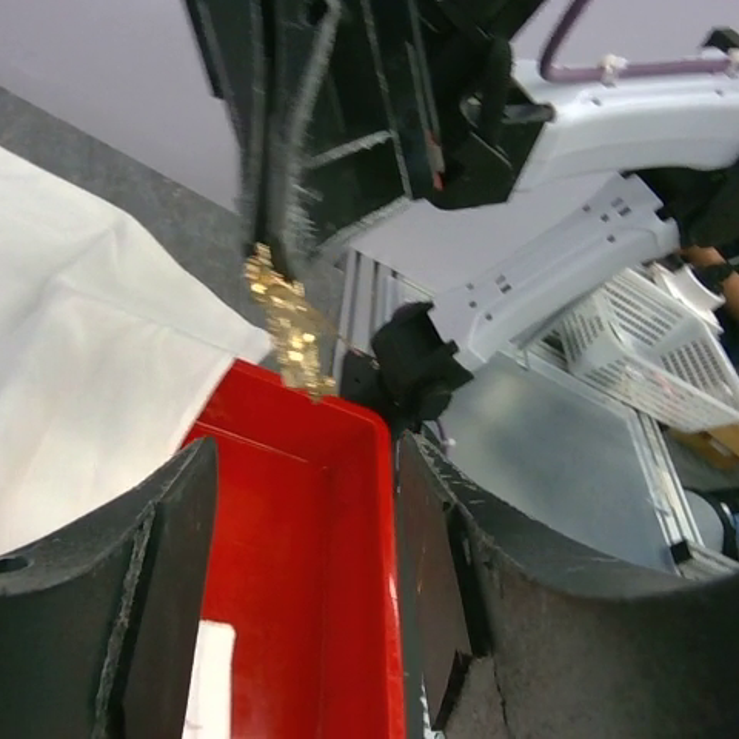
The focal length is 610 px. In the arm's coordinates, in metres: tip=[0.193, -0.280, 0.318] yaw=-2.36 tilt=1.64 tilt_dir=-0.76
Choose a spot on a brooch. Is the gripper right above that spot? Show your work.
Brooch: pixel (287, 324)
Going straight down, the gripper lands at: (79, 730)
Offset right in the image ≈ -0.016 m (measured in the arm's xy plane; from this camera angle, the point appears right of the landing spot)
Offset up in the image ≈ 0.015 m
Image right, in the arm's axes = (cos(yaw), sin(yaw)) = (cos(-2.36), sin(-2.36)) = (-0.710, -0.704)
Image up, in the arm's axes = (-sin(yaw), cos(yaw)) = (0.704, -0.710)
Move = offset right × image right + offset up × image up = -0.016 × (-0.710, -0.704) + 0.015 × (0.704, -0.710) = (0.022, 0.001) m
New position = tip + move = (0.193, -0.280) + (0.022, 0.001) = (0.215, -0.279) m
Distance to move = √(0.022² + 0.001²) = 0.022 m
Lined up (within 0.02 m)? 0.022 ≥ 0.02, so no
